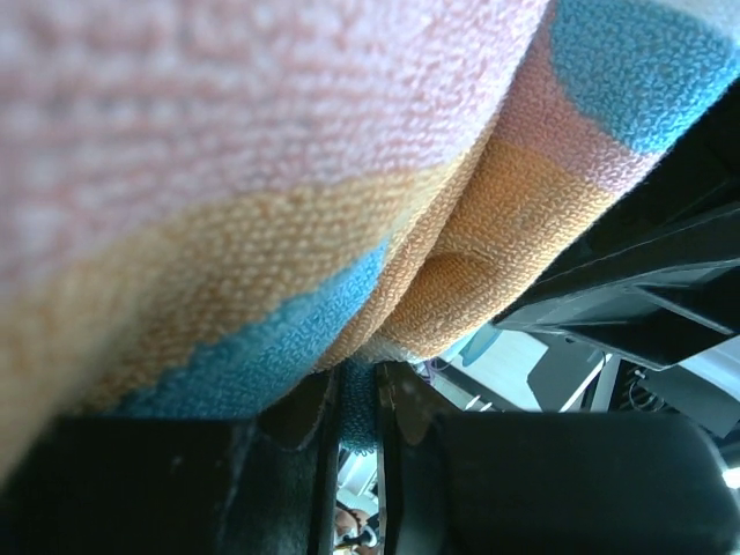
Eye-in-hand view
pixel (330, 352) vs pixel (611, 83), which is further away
That's pixel (330, 352).
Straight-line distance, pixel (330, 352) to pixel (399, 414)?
About 2.3 centimeters apart.
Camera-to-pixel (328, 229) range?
Close to 6.0 centimeters.
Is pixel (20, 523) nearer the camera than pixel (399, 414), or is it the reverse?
The nearer one is pixel (20, 523).
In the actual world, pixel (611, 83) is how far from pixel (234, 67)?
Around 5.9 centimeters.
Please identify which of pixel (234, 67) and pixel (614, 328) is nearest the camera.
It's pixel (234, 67).
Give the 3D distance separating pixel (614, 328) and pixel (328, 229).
They're about 13.4 centimeters apart.
